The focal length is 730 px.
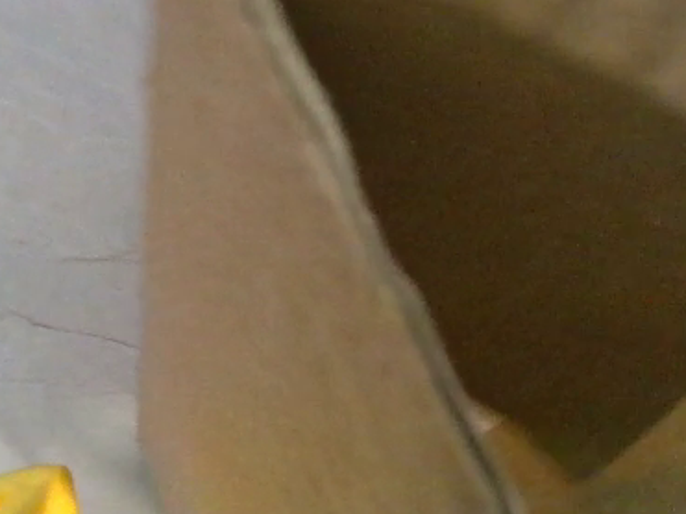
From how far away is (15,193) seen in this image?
0.553 feet

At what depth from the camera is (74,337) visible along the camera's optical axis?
16.1cm

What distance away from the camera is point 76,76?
0.607 ft

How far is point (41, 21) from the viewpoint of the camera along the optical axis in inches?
7.40

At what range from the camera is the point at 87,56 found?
18.8 centimetres

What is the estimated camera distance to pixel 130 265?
17.1 cm

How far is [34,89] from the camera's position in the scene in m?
0.180

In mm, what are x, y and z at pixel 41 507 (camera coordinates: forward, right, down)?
(81, -34, 29)

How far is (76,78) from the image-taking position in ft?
0.606

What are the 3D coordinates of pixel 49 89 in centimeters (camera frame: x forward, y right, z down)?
(18.1, -7.6, -4.4)

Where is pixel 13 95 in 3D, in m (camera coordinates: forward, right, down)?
(0.178, -0.084, -0.042)

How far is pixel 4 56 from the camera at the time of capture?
0.181m
